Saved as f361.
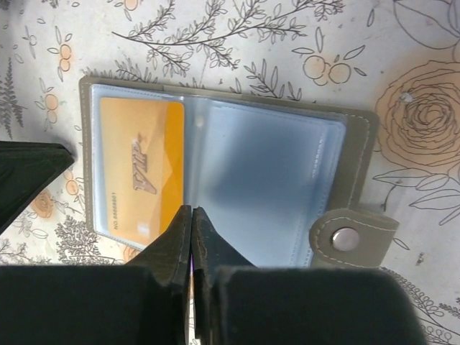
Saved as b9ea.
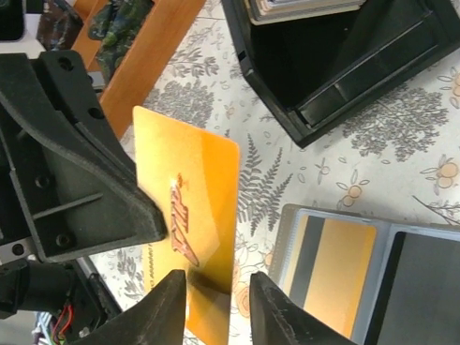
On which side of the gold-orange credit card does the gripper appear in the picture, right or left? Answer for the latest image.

left

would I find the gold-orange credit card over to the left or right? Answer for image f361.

left

